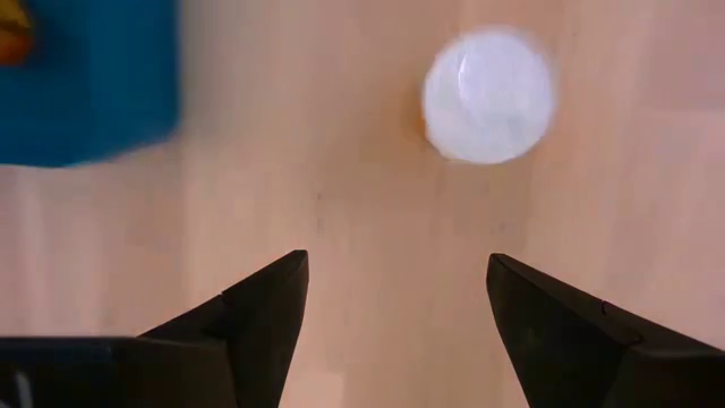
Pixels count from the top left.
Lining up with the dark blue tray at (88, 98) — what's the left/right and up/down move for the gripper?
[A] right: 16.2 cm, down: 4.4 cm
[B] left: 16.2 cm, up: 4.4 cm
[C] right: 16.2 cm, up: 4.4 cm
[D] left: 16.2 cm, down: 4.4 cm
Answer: [B]
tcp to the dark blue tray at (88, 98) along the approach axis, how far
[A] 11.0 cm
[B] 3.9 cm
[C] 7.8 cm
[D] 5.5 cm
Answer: [A]
